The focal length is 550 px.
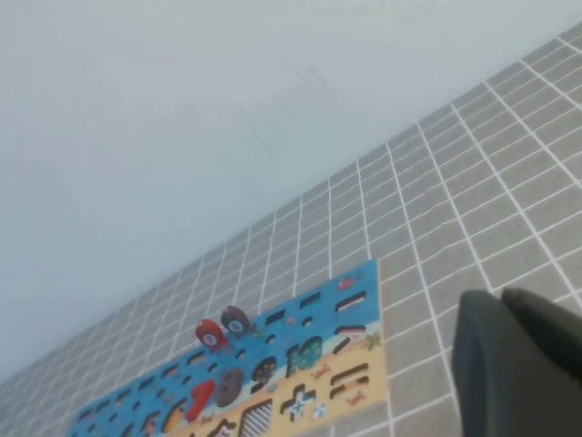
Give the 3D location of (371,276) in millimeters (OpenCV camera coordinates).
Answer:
(81, 47, 504)

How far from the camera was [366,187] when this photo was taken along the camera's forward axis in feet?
2.192

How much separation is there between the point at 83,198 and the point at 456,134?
0.515 metres

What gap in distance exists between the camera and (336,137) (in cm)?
73.3

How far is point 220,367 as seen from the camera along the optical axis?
21.51 inches

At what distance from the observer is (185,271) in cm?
83.3

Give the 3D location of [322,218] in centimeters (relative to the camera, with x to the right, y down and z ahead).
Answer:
(4.8, -0.7, 67.6)

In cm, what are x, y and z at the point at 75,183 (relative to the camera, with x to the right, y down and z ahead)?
(-29.2, -5.9, 77.8)

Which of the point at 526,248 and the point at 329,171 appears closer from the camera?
the point at 526,248

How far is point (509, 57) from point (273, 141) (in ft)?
1.014

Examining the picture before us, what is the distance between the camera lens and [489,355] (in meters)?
0.087

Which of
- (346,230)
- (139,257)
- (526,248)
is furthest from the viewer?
(139,257)

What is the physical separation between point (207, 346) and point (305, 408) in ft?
0.599

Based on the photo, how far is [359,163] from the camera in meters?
0.735

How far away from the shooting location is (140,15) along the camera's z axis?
661 mm

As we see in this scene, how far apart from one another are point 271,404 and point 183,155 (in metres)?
0.406

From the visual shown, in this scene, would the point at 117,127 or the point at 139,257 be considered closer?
the point at 117,127

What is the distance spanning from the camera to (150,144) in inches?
29.33

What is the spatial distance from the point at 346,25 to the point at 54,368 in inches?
26.72

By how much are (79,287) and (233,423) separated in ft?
1.621

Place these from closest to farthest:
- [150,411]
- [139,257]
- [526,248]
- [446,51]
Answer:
[526,248] → [150,411] → [446,51] → [139,257]

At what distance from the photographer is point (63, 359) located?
886 mm

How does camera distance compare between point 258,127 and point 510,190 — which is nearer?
point 510,190
